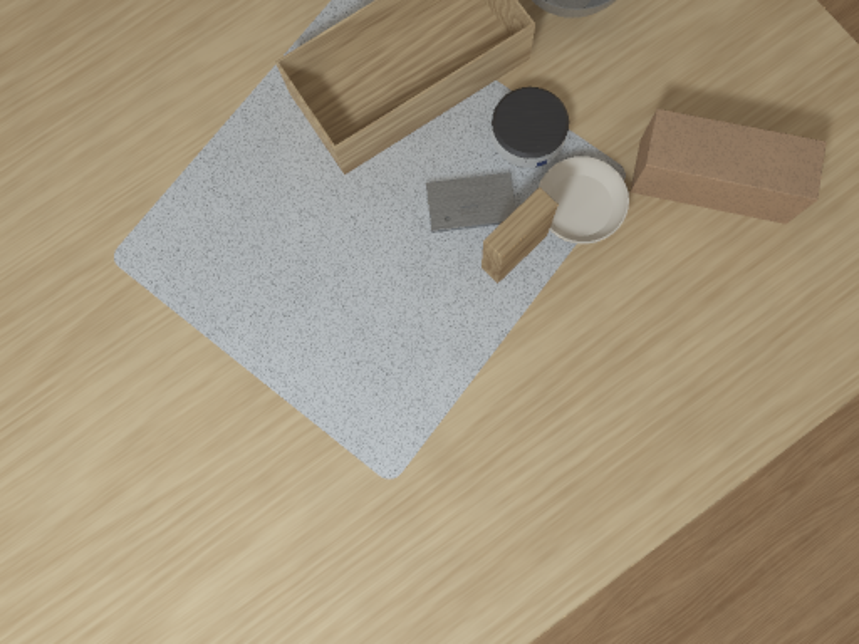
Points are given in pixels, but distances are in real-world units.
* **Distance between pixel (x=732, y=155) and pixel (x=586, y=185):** 153mm
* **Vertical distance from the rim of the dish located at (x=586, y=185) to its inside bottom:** 19mm
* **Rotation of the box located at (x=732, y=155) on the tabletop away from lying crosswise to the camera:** 13 deg
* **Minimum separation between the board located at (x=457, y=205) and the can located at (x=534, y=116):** 11mm
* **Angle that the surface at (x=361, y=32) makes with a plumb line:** 0 deg
